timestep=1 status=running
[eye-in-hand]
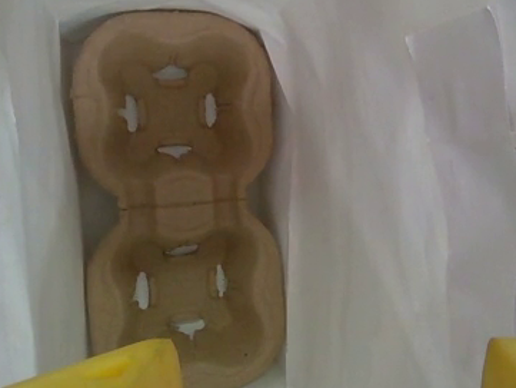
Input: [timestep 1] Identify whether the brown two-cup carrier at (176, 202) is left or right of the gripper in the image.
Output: left
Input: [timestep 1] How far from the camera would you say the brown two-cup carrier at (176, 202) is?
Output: 12.3 in
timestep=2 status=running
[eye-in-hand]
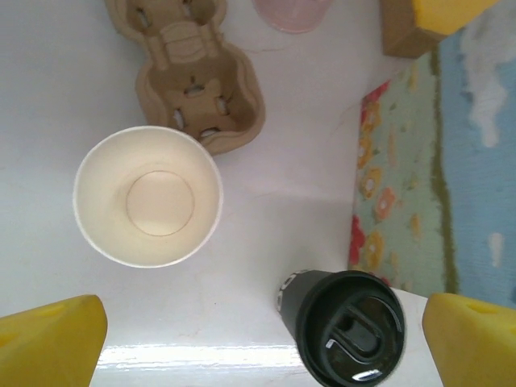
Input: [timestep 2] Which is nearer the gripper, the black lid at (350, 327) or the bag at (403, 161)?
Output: the black lid
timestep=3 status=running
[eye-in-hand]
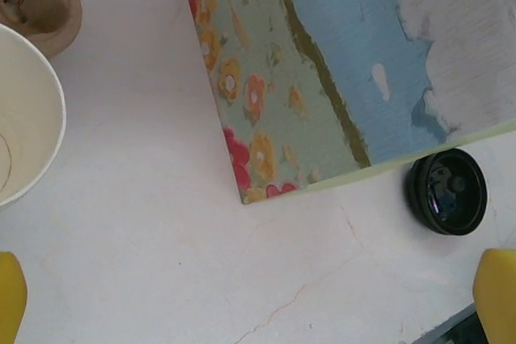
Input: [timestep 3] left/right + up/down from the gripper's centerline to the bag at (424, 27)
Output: right 3.1 in, up 0.6 in
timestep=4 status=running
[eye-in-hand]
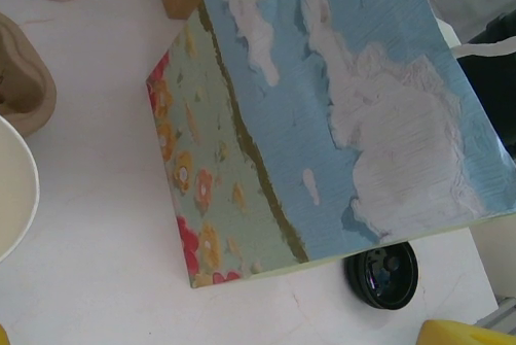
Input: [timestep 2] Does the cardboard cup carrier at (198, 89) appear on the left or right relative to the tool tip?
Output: left
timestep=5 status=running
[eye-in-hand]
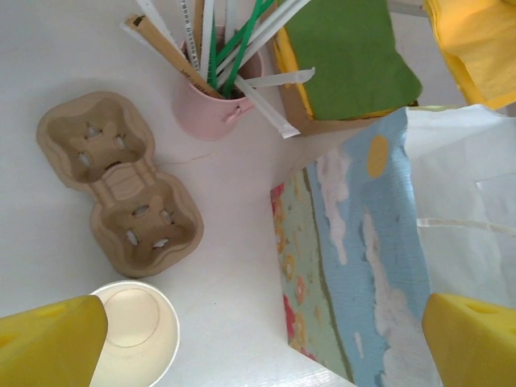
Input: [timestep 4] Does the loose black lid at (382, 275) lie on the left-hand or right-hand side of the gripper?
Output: right
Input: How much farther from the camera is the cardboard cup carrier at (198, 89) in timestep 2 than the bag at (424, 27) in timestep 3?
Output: 4.8 in
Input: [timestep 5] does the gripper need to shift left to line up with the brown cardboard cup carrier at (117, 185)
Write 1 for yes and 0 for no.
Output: 1
